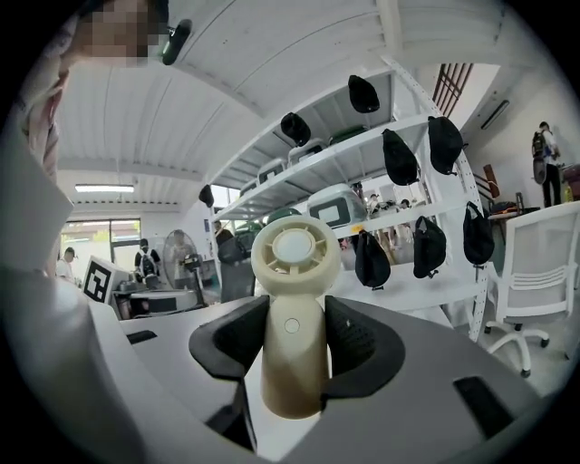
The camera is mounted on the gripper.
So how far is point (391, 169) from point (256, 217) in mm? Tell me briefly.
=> The distance of point (391, 169) from point (256, 217) is about 1460 millimetres.
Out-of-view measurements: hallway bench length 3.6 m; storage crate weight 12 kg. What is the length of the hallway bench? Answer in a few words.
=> 3.6 m
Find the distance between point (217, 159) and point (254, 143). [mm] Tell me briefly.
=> The distance of point (217, 159) from point (254, 143) is about 1873 millimetres.
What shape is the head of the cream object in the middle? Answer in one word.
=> Round
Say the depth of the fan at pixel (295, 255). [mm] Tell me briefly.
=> Along the camera's viewing axis, the fan at pixel (295, 255) is 101 millimetres out.
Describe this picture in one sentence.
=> A fisheye view shows a black-tipped gripper around a cream handheld fan, in a bright white room with shelves hung with black bags, a white office chair and a few people in the background.
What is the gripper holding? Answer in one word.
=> Fan
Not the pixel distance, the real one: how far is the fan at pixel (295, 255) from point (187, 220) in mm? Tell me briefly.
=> The direct distance between the fan at pixel (295, 255) and point (187, 220) works out to 4702 millimetres.
